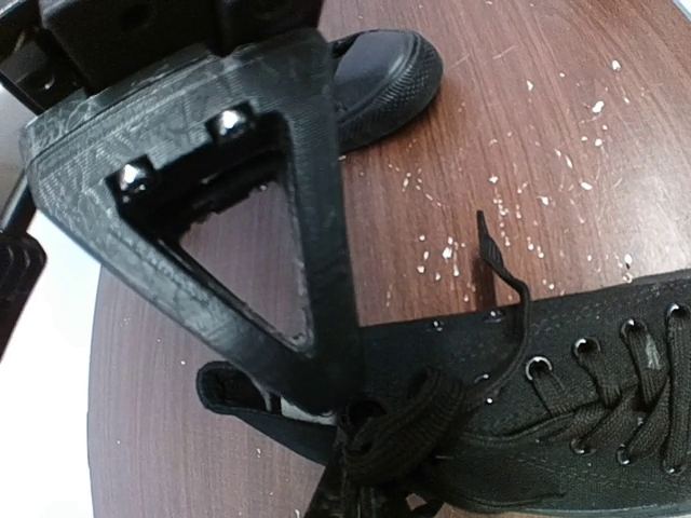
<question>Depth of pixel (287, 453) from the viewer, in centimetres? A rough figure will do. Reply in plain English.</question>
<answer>Seen from the camera, pixel (287, 453) lies at a depth of 20 cm.</answer>
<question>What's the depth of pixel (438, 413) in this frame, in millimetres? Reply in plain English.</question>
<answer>The depth of pixel (438, 413) is 88 mm.</answer>
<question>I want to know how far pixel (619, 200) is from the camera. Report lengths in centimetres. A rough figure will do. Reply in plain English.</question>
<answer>Looking through the camera, pixel (619, 200) is about 13 cm away.</answer>
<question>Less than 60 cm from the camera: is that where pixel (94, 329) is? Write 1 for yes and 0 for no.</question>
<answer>1</answer>
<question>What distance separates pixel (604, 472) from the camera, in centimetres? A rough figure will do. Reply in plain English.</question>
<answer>Pixel (604, 472) has a depth from the camera of 8 cm.</answer>
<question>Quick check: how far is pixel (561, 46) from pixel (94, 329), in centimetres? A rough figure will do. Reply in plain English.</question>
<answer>A straight line from pixel (561, 46) to pixel (94, 329) would be 60 cm long.</answer>
